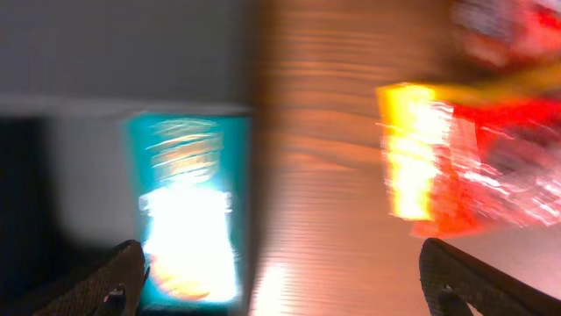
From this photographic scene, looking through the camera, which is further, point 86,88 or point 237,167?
point 86,88

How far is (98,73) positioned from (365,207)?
0.845ft

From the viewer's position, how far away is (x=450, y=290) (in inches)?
3.15

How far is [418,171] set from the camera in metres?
0.228

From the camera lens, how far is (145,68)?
0.773 ft

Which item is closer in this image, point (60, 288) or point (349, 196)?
point (60, 288)

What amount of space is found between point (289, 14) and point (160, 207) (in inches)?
6.96

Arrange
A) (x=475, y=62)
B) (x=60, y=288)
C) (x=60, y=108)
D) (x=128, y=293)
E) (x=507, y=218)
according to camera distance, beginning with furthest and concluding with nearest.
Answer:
(x=60, y=108)
(x=475, y=62)
(x=507, y=218)
(x=128, y=293)
(x=60, y=288)

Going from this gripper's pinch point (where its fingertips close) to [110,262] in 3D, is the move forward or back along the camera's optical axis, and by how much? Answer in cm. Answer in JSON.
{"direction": "back", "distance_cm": 1.8}

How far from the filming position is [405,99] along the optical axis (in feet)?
0.733

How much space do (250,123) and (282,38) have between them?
0.073m

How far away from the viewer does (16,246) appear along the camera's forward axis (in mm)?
234

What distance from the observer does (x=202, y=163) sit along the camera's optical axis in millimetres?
200

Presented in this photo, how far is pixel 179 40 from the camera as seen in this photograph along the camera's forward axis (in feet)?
0.753

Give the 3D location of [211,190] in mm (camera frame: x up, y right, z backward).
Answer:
(-24, -47, -203)

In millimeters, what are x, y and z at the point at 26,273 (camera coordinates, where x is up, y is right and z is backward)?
(-101, -218, -245)

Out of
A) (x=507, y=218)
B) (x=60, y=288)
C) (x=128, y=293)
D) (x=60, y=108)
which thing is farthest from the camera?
(x=60, y=108)

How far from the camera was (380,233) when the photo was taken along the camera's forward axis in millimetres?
259

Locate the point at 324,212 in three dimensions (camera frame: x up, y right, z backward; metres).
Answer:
(-0.051, 0.042, -0.257)

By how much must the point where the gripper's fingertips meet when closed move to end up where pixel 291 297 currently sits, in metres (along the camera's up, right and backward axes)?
(-0.103, 0.013, -0.183)

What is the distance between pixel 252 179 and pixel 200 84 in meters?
0.092

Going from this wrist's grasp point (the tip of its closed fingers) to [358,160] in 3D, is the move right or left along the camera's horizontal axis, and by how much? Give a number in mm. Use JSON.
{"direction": "right", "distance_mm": 69}

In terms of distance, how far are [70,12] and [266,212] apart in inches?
9.18

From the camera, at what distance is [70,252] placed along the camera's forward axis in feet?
0.909

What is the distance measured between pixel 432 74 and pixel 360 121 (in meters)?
0.067

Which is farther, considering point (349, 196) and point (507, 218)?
point (349, 196)

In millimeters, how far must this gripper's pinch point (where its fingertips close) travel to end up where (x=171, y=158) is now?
133
